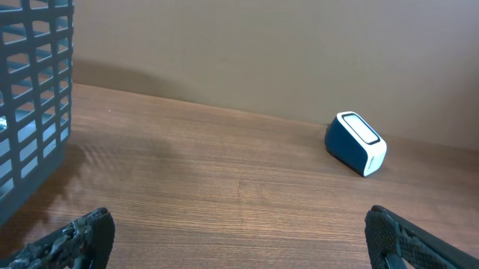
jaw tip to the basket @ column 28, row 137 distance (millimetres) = 252
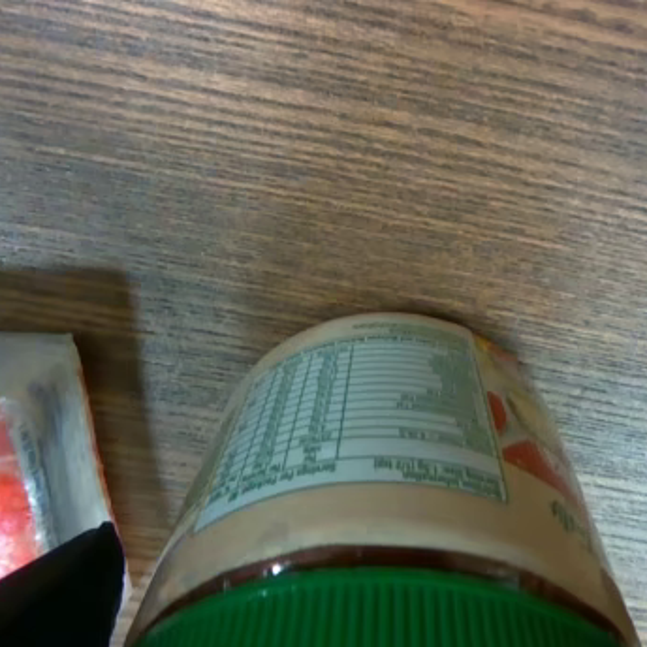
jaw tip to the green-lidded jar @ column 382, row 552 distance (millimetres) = 37
